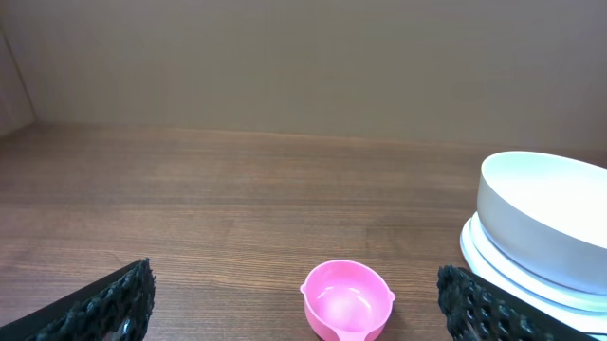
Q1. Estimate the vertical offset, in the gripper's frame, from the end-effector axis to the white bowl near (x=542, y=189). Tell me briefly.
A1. Shift 10.4 cm down.

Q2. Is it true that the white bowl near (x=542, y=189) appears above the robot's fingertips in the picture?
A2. Yes.

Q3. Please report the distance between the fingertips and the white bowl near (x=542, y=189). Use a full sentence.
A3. The gap from the gripper tips to the white bowl near (x=542, y=189) is around 38.4 cm.

